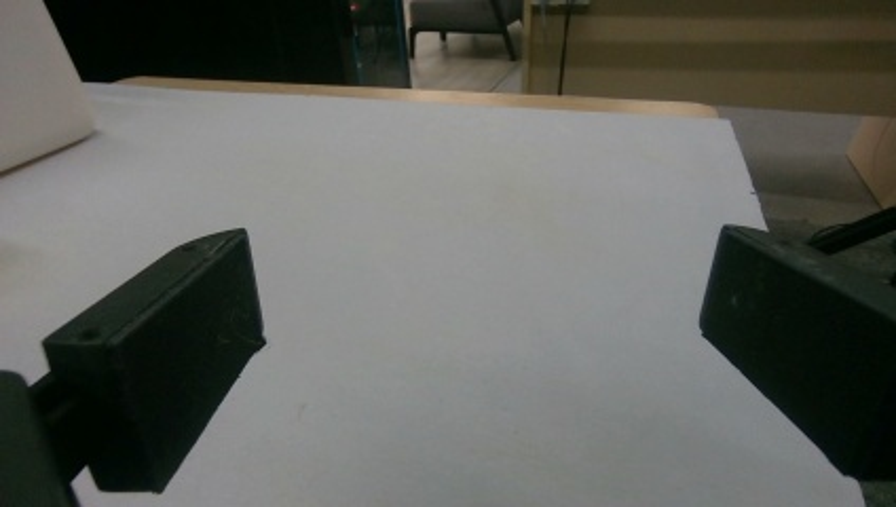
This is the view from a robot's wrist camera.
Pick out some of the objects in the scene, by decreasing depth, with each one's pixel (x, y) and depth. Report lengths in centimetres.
black cabinet: [106, 41], 115.6 cm
wooden desk: [463, 305], 21.0 cm

